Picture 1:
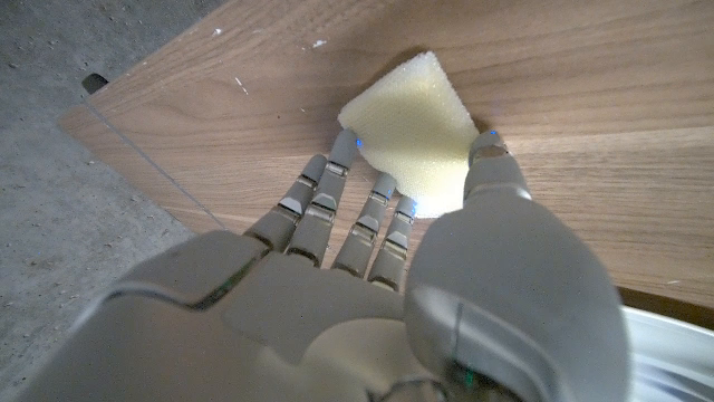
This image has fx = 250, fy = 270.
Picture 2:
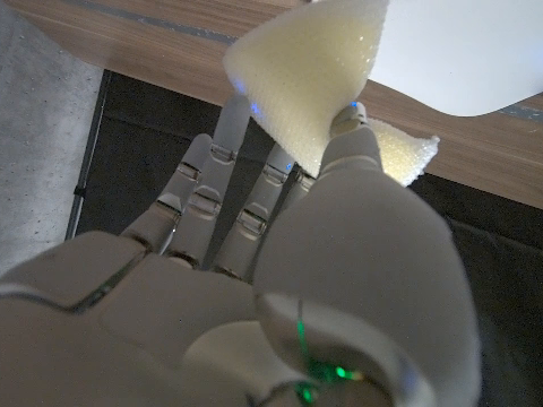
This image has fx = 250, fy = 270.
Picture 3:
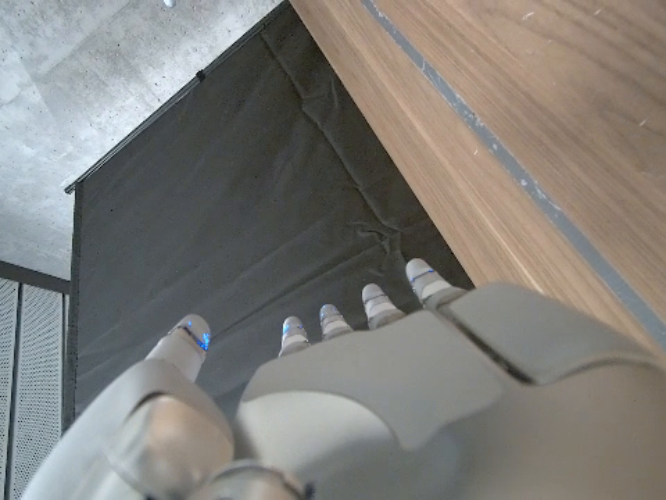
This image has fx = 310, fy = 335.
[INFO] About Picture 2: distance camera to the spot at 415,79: 28.5 cm
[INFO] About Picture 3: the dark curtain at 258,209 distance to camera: 66.7 cm
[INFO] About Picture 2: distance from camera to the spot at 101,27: 43.8 cm
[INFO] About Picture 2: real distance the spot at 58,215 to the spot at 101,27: 57.8 cm
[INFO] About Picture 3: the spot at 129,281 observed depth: 70.5 cm
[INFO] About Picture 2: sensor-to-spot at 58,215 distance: 72.7 cm
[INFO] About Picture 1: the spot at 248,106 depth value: 20.6 cm
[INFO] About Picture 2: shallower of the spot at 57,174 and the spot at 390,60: The spot at 390,60
